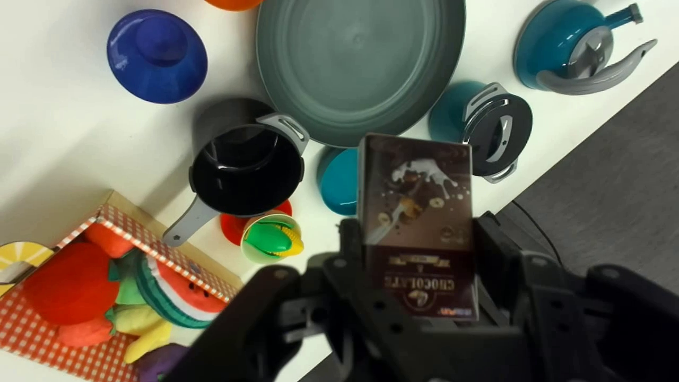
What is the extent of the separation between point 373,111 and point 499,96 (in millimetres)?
156

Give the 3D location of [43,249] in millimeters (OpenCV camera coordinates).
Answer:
(-266, 51, 349)

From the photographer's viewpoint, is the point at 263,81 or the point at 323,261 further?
the point at 263,81

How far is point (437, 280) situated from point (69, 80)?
1.333ft

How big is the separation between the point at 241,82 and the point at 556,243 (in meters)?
1.00

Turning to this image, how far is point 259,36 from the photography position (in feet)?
1.32

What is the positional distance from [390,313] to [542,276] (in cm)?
5.4

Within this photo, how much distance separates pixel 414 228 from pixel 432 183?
2.0cm

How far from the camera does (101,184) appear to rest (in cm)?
44.1

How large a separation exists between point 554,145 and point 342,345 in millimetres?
708

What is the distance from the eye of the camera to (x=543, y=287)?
0.342 ft

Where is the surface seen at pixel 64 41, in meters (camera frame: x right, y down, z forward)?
(-0.257, -0.140, 0.363)

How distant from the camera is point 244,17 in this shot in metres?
0.41

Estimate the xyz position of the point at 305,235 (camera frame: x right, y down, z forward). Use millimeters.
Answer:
(-52, 66, 592)

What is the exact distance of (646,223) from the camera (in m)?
0.99

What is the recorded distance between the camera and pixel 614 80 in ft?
1.54

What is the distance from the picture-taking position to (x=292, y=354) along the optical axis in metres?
0.12

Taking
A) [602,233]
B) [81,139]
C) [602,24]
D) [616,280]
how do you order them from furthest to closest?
1. [602,233]
2. [602,24]
3. [81,139]
4. [616,280]

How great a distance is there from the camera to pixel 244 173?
0.48 m

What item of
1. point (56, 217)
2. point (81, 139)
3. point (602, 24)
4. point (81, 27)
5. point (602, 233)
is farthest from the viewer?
point (602, 233)

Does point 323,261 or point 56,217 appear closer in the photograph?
point 323,261

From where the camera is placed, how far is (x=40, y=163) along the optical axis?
40.7 centimetres

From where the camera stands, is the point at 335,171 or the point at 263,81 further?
the point at 335,171
